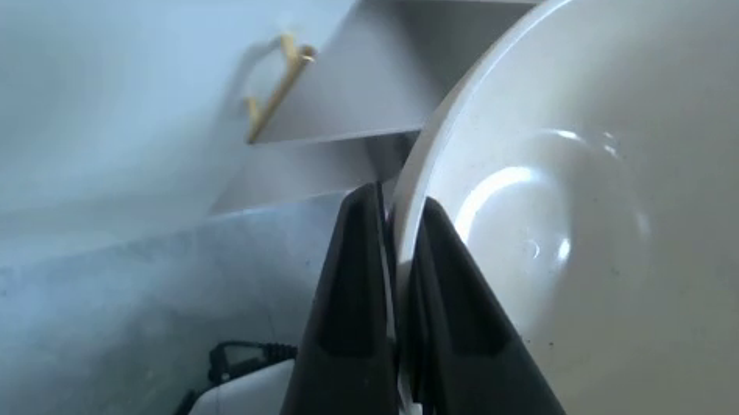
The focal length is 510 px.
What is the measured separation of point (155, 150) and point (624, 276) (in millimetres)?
399

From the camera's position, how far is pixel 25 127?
32.7cm

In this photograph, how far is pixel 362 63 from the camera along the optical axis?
0.75 meters

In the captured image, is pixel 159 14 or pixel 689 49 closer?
pixel 689 49

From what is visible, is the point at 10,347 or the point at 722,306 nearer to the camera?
the point at 722,306

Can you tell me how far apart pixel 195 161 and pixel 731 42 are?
478mm

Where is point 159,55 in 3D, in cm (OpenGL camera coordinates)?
(-12.3, 8.9, -29.8)

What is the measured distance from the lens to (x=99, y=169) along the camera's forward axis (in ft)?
1.47

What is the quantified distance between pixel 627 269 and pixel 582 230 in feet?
0.06

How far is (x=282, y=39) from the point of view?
330 millimetres

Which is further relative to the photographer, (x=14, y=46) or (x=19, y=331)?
(x=19, y=331)

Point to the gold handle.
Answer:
(282, 92)

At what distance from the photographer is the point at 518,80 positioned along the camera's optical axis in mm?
135

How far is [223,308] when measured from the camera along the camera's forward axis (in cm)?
94.8

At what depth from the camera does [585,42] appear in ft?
0.43

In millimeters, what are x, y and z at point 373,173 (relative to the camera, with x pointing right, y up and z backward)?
(7, 67, -1035)

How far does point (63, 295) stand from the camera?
32.29 inches

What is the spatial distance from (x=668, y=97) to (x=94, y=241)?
30.34 inches
